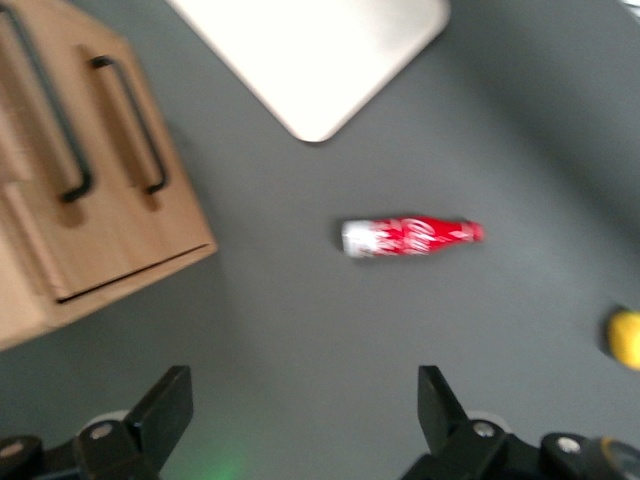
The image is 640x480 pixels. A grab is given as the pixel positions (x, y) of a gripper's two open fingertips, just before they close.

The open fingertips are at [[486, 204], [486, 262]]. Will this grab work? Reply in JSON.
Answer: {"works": false, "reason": "slips"}

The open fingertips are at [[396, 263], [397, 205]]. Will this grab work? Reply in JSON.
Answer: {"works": true}

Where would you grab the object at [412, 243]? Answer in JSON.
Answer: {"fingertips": [[412, 209], [413, 257]]}

